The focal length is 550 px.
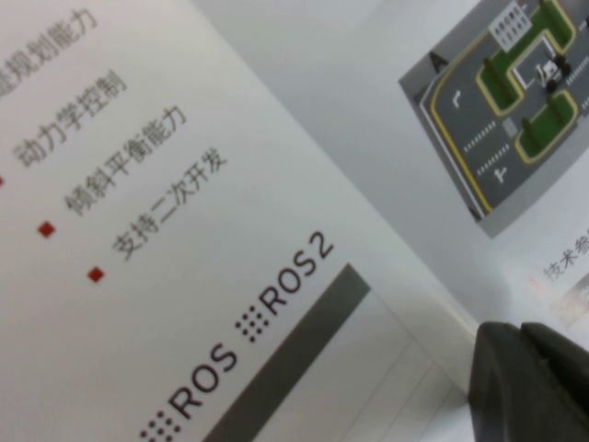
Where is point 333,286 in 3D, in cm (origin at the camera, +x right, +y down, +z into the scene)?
(0.8, 1.2, 11.0)

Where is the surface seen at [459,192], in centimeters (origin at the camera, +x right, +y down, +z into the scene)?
(3.9, -0.8, 12.8)

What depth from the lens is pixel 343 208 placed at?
0.113m

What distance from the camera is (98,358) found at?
0.091 metres

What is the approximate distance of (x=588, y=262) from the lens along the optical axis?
14.4 centimetres

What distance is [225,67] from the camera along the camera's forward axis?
0.105 meters

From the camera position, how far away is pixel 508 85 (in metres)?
0.137

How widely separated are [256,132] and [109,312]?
0.042 meters

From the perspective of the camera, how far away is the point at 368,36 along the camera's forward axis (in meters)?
0.121

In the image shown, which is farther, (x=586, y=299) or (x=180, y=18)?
(x=586, y=299)

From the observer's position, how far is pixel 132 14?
98mm

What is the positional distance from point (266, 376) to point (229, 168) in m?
0.038

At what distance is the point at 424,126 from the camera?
125mm

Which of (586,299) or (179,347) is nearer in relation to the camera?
(179,347)

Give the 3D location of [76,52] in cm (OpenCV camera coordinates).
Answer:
(-3.6, -2.9, 9.4)

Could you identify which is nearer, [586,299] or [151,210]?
[151,210]

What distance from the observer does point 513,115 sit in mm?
137

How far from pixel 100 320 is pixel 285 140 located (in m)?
0.048

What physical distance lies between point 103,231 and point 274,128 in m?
0.038

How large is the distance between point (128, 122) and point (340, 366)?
0.061 metres

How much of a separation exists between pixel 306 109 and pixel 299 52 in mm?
12
